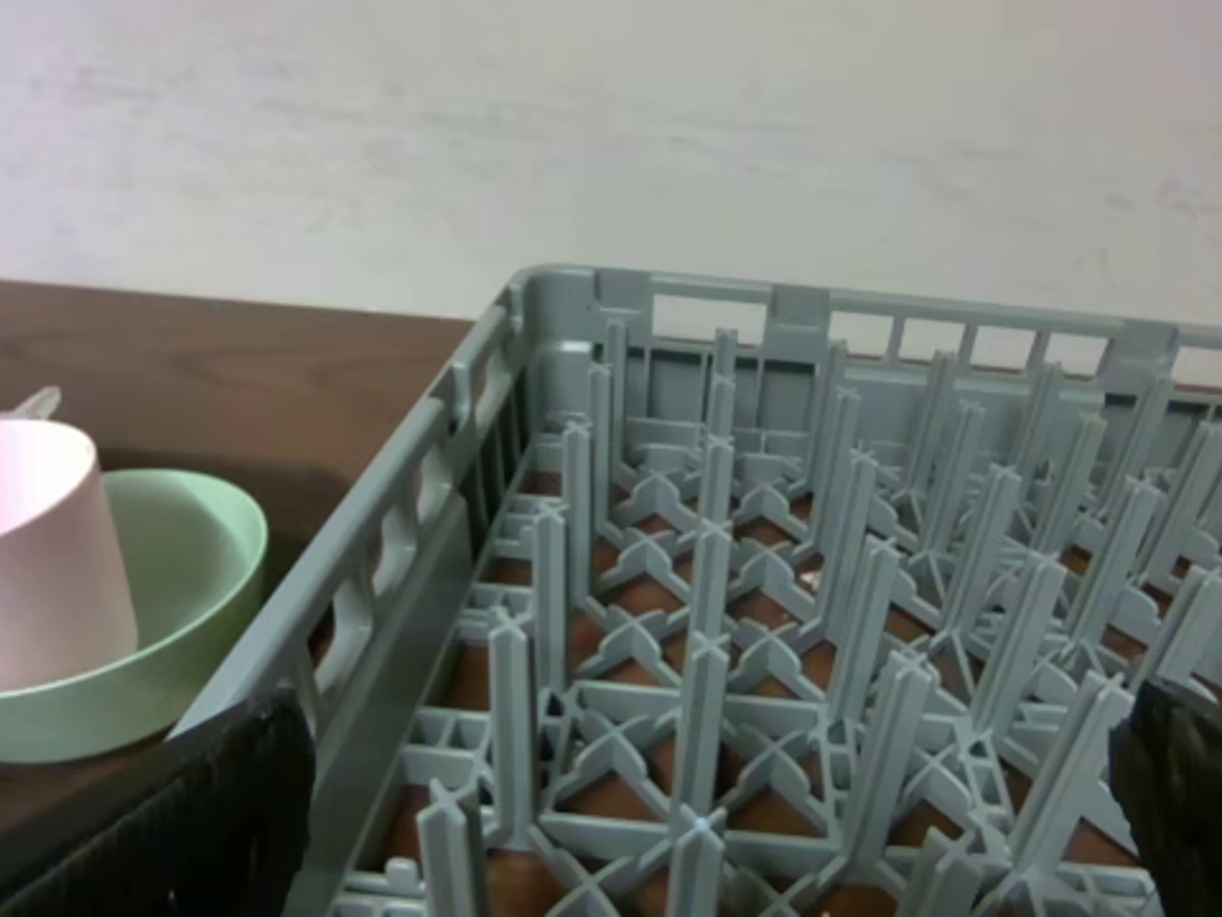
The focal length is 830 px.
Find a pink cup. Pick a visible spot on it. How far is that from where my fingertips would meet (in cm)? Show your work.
Where the fingertips would meet: at (698, 758), depth ~ 9.5 cm
Pink cup: at (14, 620), depth ~ 24.2 cm
Ahead = object depth - fingertip depth = 24.2 - 9.5 = 14.7 cm
Right of the fingertips ~ -20.3 cm
Down from the fingertips ~ 1.4 cm
Distance = sqrt(ahead**2 + right**2 + down**2) = sqrt(14.7**2 + (-20.3)**2 + 1.4**2) = 25.1 cm
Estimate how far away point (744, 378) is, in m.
0.466
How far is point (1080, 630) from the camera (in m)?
0.342
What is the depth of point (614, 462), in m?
0.436
